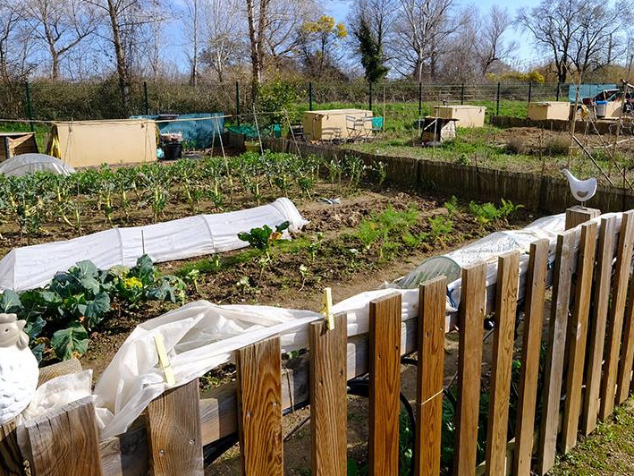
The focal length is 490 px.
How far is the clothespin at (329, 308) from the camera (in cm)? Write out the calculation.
Edges: (326, 287), (330, 329)
True size ≈ 11.5 cm
Apparent size = √((330 - 326)² + (329 - 287)²) = 42 px
Distance from the camera = focal length · true size / apparent size = 490 · 11.5 / 42 = 134.2 cm
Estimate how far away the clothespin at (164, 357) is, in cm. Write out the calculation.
Edges: (155, 333), (171, 388)
True size ≈ 13.2 cm
Apparent size = √((171 - 155)² + (388 - 333)²) = 57 px
Distance from the camera = focal length · true size / apparent size = 490 · 13.2 / 57 = 113.5 cm
